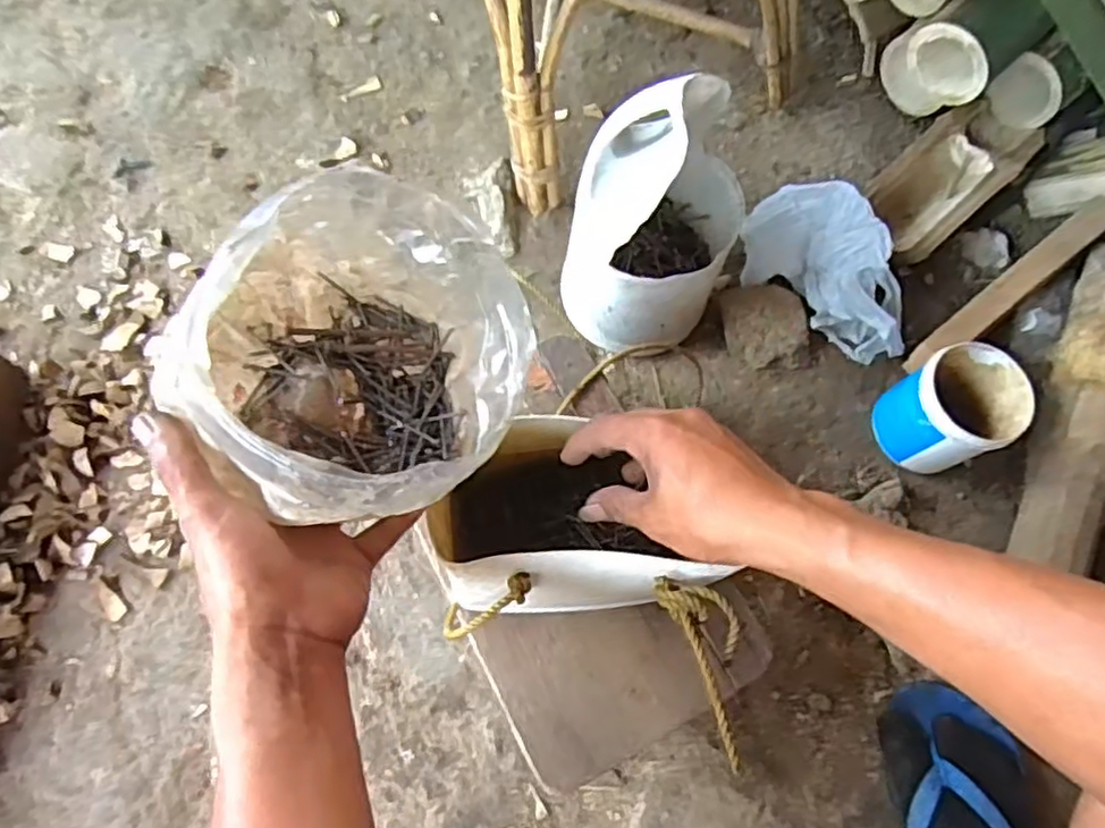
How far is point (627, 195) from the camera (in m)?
0.594
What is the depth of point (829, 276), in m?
0.706
